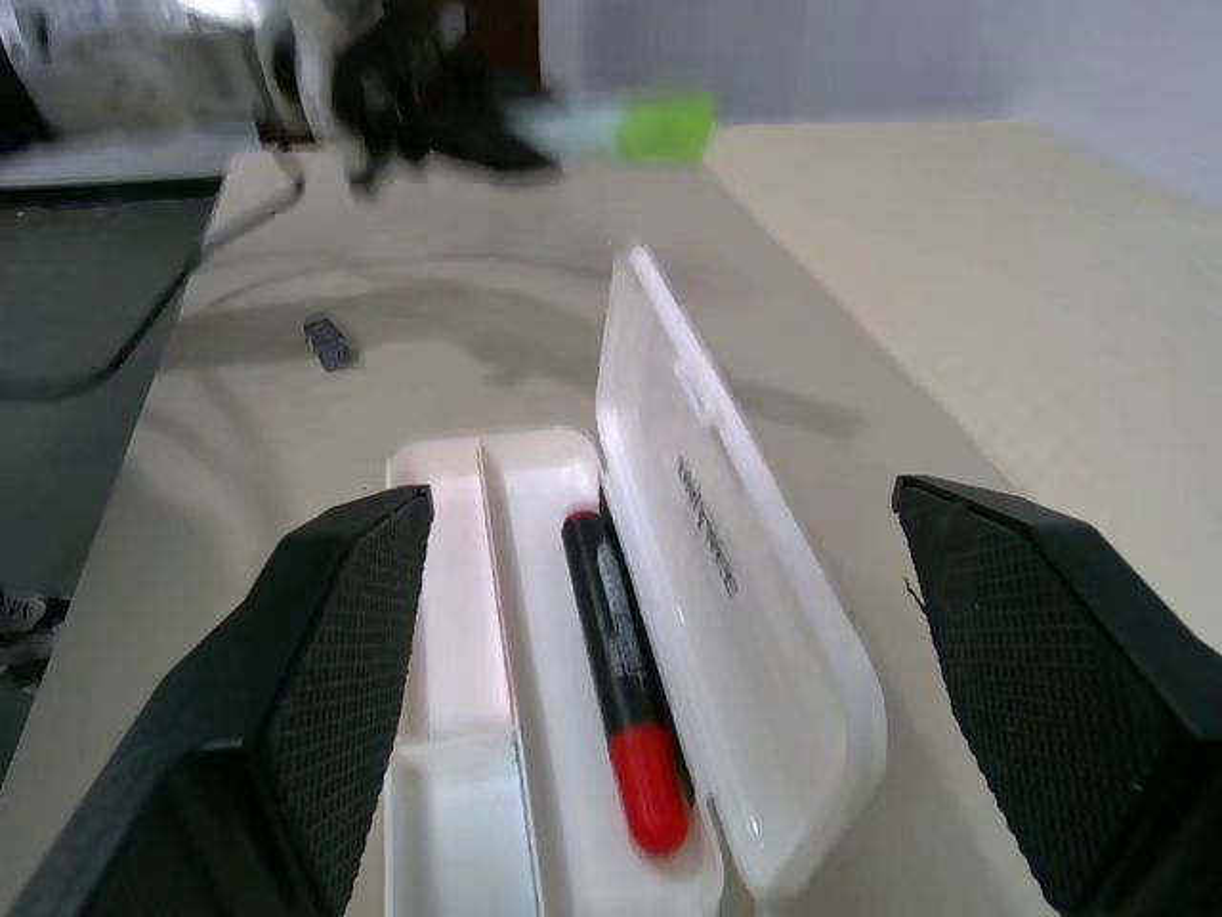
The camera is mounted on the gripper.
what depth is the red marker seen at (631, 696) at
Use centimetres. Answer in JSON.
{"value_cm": 22.5}
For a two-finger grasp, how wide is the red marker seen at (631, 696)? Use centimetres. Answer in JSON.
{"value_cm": 1.8}
